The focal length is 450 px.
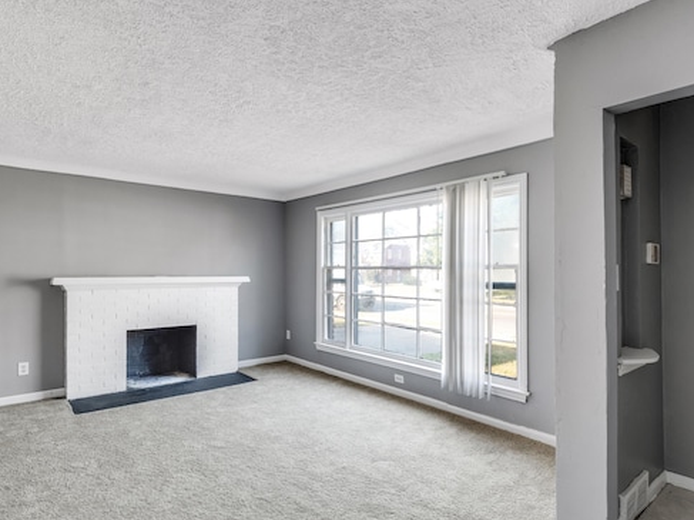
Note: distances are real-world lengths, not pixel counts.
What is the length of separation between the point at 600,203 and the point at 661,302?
4.27 ft

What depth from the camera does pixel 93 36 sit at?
6.86ft

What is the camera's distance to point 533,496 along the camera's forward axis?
2.63 metres

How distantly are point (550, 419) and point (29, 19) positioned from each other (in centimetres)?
395

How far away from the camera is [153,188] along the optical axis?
5.34 meters

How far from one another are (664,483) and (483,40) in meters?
2.79

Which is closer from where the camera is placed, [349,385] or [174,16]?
[174,16]

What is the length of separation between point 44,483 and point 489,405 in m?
3.23

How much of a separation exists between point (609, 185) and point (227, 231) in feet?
15.8

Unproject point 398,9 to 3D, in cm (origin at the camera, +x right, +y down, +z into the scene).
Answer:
(21, -104, 186)

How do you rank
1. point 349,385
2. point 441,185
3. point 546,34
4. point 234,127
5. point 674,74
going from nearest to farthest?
point 674,74 < point 546,34 < point 234,127 < point 441,185 < point 349,385

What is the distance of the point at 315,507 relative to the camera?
2.50m

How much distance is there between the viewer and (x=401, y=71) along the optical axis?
2.48 metres

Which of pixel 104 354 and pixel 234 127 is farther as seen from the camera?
pixel 104 354

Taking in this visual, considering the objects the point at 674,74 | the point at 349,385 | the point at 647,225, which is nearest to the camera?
the point at 674,74

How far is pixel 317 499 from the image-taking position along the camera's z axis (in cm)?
259

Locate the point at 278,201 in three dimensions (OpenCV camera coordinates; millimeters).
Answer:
(-972, -833, 6426)

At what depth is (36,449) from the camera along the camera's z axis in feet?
10.9

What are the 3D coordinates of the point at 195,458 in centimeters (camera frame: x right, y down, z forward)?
(-105, 138, 315)

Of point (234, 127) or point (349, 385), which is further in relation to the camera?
point (349, 385)

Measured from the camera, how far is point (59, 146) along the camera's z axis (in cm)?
398

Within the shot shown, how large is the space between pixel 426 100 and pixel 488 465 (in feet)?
8.10

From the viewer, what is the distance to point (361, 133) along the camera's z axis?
142 inches
